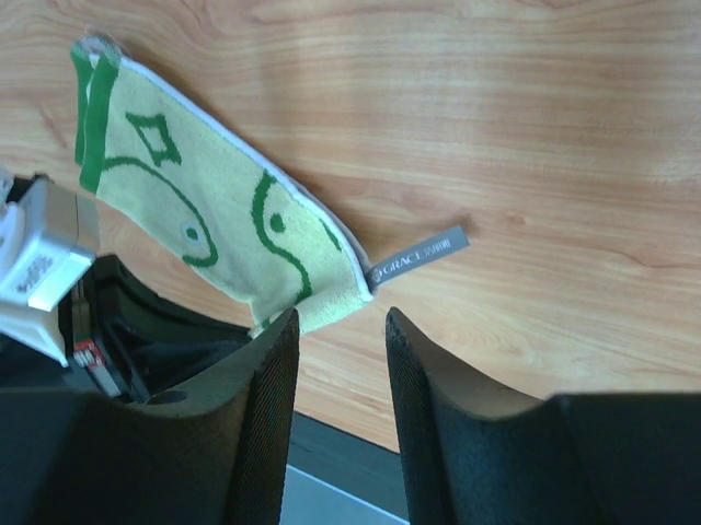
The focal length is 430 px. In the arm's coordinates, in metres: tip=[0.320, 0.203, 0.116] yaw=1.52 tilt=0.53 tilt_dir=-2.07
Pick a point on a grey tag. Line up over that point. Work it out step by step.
Grey tag: pixel (451, 241)
Where the gripper would land: (434, 196)
Gap right in the picture ≈ 0.014 m
Gap up in the picture ≈ -0.020 m
Picture right, in the arm's axes = (cos(yaw), sin(yaw)) = (cos(1.52), sin(1.52)) = (0.051, 0.999)
Picture up, in the arm's axes = (-sin(yaw), cos(yaw)) = (-0.999, 0.051)
Move = gap right × picture right + gap up × picture up = 0.014 × (0.051, 0.999) + (-0.020) × (-0.999, 0.051) = (0.021, 0.013) m
New position = tip + move = (0.320, 0.203) + (0.021, 0.013) = (0.341, 0.216) m
Length of the move = √(0.021² + 0.013²) = 0.025 m
Lined up before the move (within 0.02 m)? 0.025 ≥ 0.02, so no
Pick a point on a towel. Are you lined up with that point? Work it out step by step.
Towel: pixel (246, 226)
Where the gripper would land: (434, 196)
Gap right in the picture ≈ -0.120 m
Gap up in the picture ≈ -0.045 m
Picture right, in the arm's axes = (cos(yaw), sin(yaw)) = (cos(1.52), sin(1.52)) = (0.051, 0.999)
Picture up, in the arm's axes = (-sin(yaw), cos(yaw)) = (-0.999, 0.051)
Move = gap right × picture right + gap up × picture up = -0.120 × (0.051, 0.999) + (-0.045) × (-0.999, 0.051) = (0.039, -0.122) m
New position = tip + move = (0.320, 0.203) + (0.039, -0.122) = (0.359, 0.081) m
Length of the move = √(0.039² + (-0.122)²) = 0.128 m
Lined up (within 0.02 m)? 0.128 ≥ 0.02, so no
